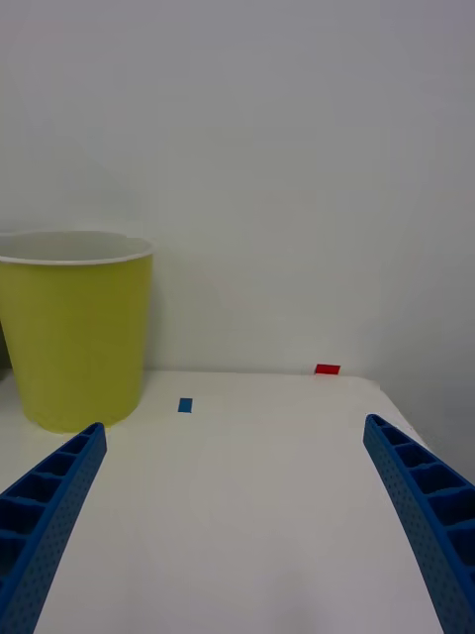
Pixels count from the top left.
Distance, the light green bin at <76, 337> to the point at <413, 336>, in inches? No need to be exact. 22in
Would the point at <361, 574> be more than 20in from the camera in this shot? Nope
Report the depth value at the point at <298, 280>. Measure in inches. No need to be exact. 25in
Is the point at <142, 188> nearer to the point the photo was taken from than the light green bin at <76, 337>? Nope
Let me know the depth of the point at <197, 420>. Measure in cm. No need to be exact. 55cm
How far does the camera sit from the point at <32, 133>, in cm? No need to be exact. 53cm
